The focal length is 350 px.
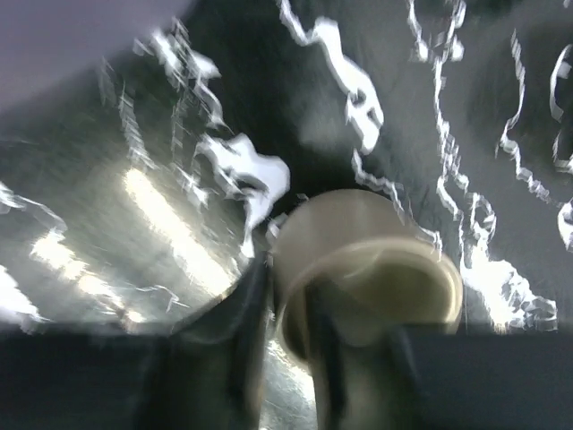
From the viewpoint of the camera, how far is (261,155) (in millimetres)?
146

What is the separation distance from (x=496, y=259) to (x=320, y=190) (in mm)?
108

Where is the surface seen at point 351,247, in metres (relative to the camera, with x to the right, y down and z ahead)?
(0.022, 0.010, 0.125)

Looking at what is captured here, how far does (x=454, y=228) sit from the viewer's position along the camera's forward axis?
174mm

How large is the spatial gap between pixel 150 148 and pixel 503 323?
0.218m

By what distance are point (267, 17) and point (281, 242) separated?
8.5 centimetres

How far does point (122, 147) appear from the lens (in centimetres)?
13.7

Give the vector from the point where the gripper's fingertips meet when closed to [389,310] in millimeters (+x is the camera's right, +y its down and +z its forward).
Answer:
(47, 23, 11)

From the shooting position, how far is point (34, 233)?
0.486 feet

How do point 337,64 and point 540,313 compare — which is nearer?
point 337,64

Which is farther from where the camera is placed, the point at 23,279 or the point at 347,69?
the point at 23,279

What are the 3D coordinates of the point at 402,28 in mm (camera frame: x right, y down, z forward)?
(42, -72, 131)

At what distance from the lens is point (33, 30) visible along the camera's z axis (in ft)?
0.384

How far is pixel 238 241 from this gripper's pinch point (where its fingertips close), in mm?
27

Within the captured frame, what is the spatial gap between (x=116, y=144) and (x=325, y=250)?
91mm

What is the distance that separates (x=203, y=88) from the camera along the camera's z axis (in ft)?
0.431

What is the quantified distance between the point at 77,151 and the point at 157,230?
0.044 metres

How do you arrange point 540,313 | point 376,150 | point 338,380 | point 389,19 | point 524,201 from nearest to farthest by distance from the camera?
point 338,380 → point 389,19 → point 376,150 → point 524,201 → point 540,313

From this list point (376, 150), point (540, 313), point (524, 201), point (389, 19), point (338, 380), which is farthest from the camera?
point (540, 313)

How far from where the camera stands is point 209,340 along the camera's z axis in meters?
0.064

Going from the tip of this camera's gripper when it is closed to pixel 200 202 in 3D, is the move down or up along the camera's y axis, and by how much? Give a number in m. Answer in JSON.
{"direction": "up", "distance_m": 0.027}

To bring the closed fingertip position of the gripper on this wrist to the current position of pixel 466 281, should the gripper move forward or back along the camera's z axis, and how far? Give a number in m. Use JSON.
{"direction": "forward", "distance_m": 0.042}

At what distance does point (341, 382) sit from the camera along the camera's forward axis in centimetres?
6.5

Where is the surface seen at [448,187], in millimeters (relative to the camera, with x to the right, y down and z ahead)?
(74, -15, 164)

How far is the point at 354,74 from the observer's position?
13.6 centimetres

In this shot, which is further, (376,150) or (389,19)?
(376,150)

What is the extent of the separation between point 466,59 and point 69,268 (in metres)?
0.192
